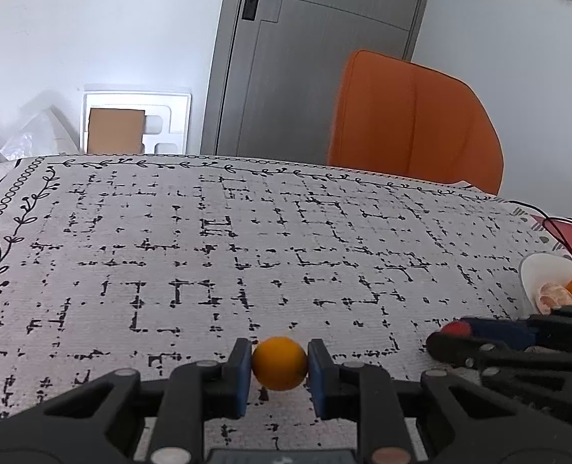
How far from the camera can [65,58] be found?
1.251 meters

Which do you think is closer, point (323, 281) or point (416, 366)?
point (416, 366)

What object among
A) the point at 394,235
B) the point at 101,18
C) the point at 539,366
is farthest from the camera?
the point at 101,18

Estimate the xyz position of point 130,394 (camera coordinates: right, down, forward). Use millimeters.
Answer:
(-38, 39, 79)

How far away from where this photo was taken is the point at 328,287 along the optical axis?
0.253m

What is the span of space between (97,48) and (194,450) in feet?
5.395

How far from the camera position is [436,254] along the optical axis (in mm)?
324

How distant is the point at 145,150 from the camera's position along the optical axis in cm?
153.0

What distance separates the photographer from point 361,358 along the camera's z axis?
20.9cm

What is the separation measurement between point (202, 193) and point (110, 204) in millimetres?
85

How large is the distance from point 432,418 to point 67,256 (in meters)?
0.242

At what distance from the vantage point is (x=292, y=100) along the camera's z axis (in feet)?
5.260

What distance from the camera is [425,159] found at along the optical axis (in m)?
0.791

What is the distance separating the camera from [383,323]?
234 millimetres

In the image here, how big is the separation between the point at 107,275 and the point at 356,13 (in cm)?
162.8

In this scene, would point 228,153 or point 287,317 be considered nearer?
point 287,317

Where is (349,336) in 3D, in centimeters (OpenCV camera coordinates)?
(3.9, 6.3, 21.9)

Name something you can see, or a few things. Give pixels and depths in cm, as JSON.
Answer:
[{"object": "patterned tablecloth", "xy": [235, 250], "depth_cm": 27.4}, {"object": "orange chair", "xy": [417, 119], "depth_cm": 76.5}, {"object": "red fruit", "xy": [454, 329], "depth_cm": 21.1}, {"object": "grey door", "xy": [321, 39], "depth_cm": 147.6}]
